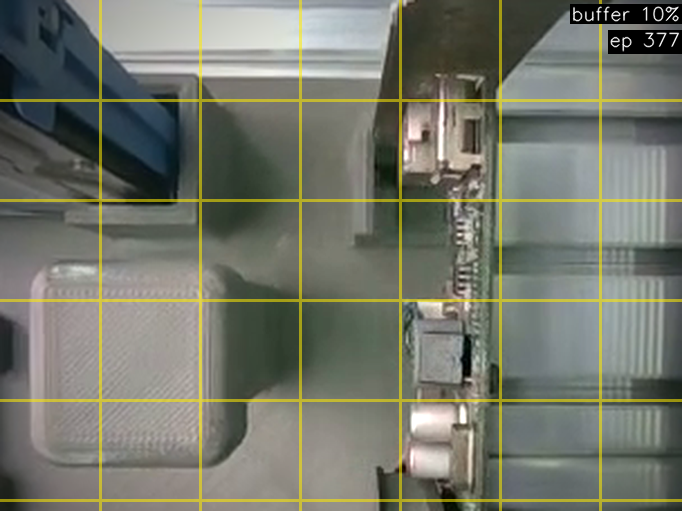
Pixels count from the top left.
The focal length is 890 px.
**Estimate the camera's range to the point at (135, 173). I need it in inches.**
8.0 inches

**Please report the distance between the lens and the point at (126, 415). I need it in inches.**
4.8 inches

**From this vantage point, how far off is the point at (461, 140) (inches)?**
5.2 inches

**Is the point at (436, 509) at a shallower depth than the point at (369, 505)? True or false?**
True

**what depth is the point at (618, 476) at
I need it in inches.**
10.3 inches

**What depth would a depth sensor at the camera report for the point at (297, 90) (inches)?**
10.5 inches

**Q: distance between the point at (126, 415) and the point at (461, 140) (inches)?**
2.5 inches

